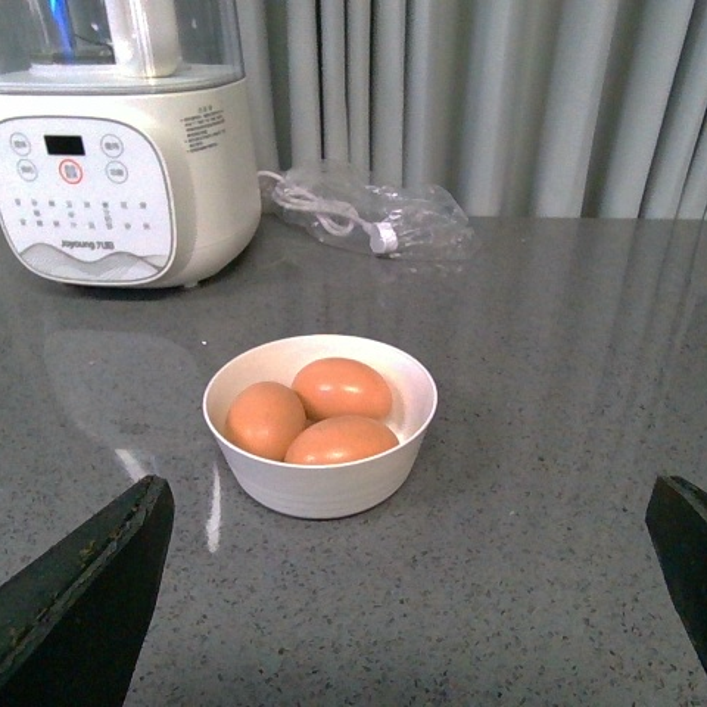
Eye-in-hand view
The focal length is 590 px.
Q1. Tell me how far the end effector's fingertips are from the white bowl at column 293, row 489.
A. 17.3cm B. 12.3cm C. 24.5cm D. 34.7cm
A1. A

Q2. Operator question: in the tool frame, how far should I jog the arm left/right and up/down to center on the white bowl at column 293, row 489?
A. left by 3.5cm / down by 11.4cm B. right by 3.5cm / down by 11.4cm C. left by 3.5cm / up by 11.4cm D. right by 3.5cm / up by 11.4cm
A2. A

